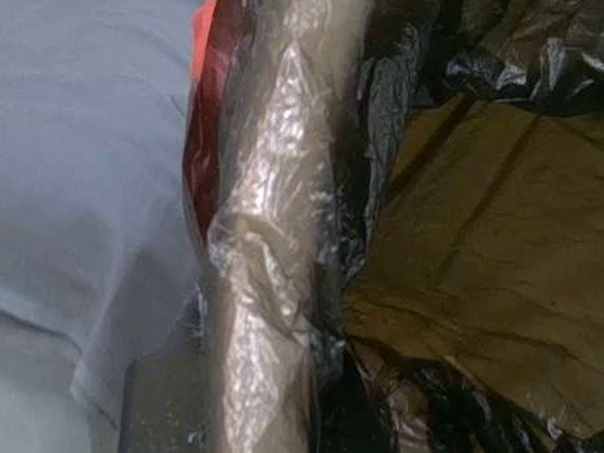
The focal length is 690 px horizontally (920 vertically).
point 178,14 range from camera - 21 inches.
point 67,117 distance from point 178,14 - 6 inches.
point 106,251 depth from viewpoint - 15 inches.
depth of point 123,191 - 15 inches.
range to point 103,381 - 15 inches.
